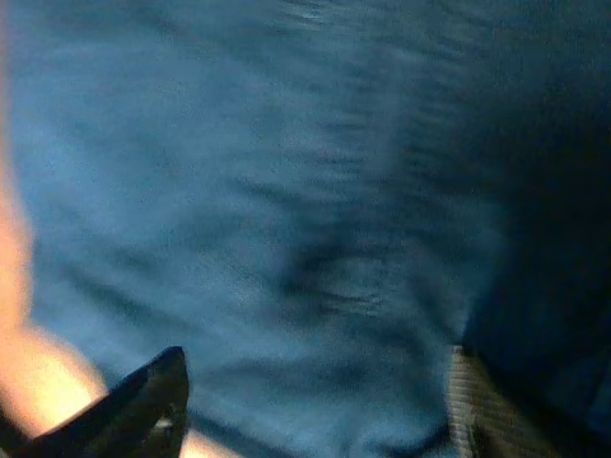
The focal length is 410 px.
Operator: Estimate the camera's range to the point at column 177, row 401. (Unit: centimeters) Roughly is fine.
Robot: 9 centimeters or so.
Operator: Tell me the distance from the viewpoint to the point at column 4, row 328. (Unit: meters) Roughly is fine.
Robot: I'd say 0.25 meters.
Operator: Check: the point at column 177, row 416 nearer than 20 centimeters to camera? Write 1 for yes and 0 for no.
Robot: 1
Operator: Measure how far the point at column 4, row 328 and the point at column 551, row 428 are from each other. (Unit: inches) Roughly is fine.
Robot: Straight line: 12 inches.
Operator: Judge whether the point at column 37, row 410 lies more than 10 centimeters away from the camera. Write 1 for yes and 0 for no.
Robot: 1
